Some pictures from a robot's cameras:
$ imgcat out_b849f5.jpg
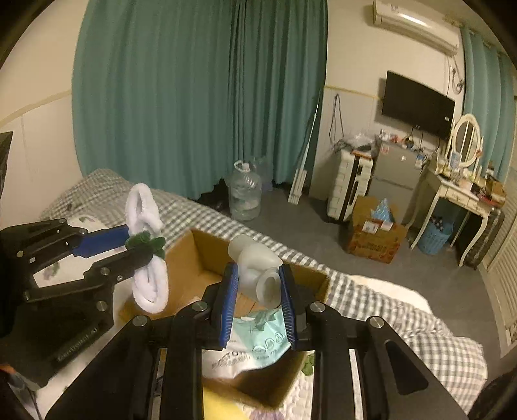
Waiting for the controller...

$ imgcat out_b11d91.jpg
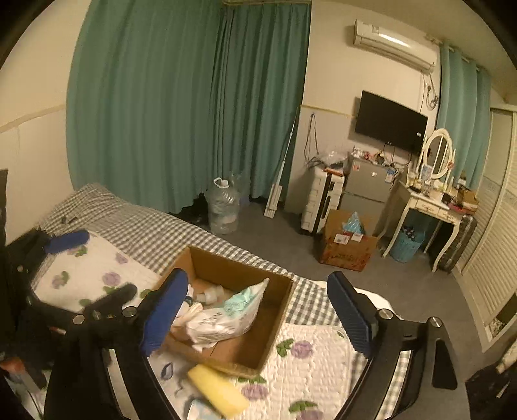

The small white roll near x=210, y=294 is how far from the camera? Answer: approximately 39.6 cm
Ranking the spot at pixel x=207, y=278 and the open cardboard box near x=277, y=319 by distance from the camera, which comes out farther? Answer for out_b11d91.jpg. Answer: the spot at pixel x=207, y=278
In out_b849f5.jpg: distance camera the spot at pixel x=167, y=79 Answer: approximately 103.0 cm
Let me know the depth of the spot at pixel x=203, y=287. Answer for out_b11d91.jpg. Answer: approximately 42.7 cm
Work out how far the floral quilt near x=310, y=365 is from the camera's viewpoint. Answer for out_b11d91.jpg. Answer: approximately 28.8 cm
